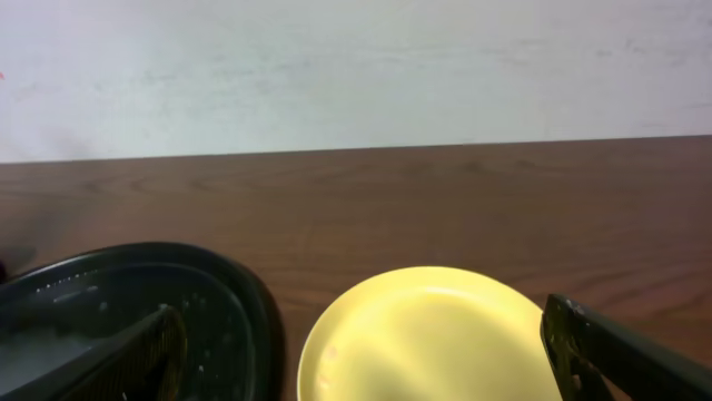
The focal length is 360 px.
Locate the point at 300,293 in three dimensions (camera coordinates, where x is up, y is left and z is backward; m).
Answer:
(-0.091, 0.050, -0.350)

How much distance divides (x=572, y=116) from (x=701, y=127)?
0.197m

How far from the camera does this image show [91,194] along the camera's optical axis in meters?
0.568

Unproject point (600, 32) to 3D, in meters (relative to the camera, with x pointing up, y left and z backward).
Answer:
(0.235, -0.350, -0.506)

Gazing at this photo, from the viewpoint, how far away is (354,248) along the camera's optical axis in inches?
15.77

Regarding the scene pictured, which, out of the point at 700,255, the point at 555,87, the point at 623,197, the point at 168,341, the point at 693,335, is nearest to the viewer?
the point at 168,341

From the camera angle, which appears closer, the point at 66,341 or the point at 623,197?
the point at 66,341

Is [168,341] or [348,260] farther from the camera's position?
[348,260]

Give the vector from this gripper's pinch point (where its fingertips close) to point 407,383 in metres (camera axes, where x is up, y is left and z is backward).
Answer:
(-0.098, -0.040, -0.164)

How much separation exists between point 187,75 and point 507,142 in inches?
21.06

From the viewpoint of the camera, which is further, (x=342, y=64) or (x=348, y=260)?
(x=342, y=64)

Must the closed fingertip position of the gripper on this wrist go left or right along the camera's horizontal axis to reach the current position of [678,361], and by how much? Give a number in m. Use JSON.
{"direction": "right", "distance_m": 0.056}

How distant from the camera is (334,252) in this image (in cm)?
39.8

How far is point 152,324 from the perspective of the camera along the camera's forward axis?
0.273ft

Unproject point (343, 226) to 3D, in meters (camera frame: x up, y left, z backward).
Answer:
(-0.033, 0.012, -0.438)

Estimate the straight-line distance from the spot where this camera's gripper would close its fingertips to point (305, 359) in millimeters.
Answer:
194

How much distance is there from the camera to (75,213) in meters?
0.521

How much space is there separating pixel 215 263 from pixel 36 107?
55.1 cm

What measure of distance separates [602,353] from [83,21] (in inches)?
28.91

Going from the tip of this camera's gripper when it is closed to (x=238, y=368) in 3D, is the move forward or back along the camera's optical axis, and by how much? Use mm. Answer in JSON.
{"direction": "forward", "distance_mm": 185}

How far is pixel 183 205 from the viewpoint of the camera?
513 mm

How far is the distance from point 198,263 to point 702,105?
29.13 inches

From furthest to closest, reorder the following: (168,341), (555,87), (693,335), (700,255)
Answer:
(555,87), (700,255), (693,335), (168,341)

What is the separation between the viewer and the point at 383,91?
572 mm

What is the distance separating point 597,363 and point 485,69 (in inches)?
21.37

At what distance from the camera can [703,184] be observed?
45.0 cm

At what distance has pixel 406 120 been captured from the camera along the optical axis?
1.948 feet
